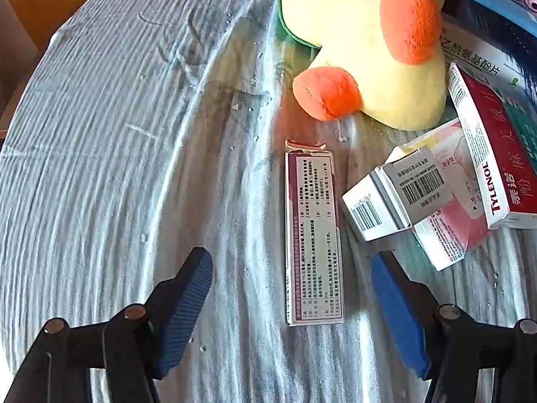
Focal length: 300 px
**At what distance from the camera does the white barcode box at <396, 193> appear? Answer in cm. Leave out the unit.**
11.7

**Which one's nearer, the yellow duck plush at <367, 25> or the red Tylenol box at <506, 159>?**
red Tylenol box

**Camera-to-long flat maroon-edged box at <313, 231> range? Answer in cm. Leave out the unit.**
15.5

